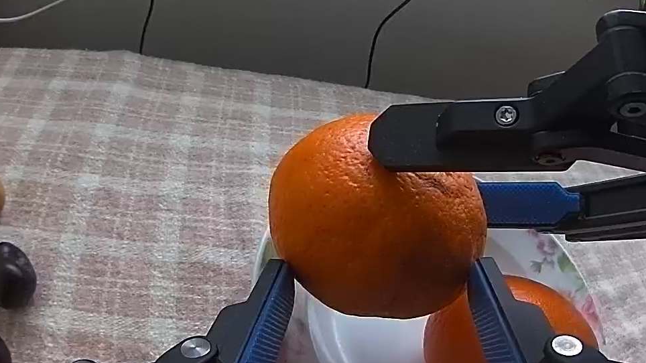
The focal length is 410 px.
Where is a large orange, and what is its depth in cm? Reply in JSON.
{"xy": [383, 243], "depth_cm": 10.6}
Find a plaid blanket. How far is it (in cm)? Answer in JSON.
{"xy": [134, 167], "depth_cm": 19.3}
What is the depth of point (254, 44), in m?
0.39
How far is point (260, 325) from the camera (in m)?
0.09
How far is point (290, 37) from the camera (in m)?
0.40
